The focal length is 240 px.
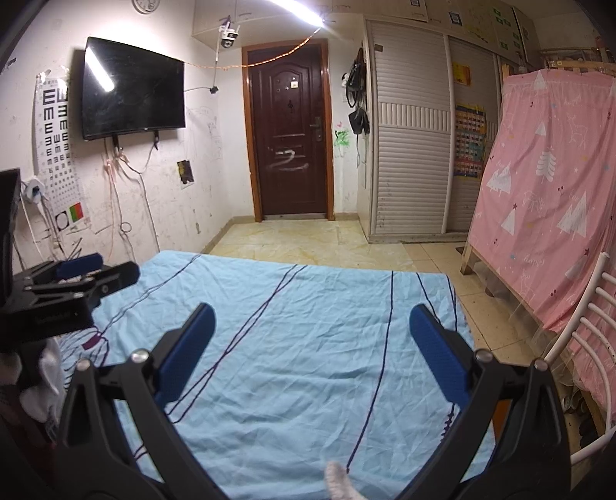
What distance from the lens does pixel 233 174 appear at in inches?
98.05

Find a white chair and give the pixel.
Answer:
(585, 347)

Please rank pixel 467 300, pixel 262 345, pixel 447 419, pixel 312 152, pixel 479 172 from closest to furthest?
pixel 447 419 → pixel 262 345 → pixel 467 300 → pixel 479 172 → pixel 312 152

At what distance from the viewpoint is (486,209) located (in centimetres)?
125.3

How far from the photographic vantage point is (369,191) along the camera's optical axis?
1.969 m

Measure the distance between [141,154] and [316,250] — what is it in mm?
1561

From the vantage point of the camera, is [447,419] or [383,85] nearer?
[447,419]

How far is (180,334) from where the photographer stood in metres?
0.075

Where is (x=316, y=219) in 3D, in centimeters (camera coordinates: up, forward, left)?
(25.8, 269.1, -5.4)

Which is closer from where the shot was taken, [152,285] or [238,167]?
[152,285]

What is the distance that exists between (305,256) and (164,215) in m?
1.146

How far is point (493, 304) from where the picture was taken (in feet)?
3.977

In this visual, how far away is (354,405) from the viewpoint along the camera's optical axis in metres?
0.177

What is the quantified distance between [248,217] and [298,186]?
0.703 metres

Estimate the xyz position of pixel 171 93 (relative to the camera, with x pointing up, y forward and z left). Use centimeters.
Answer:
(103.9, 118.9, 97.6)

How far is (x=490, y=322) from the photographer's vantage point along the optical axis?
1090mm

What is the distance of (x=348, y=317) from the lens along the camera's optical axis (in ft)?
0.943

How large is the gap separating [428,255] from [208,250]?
1972 mm
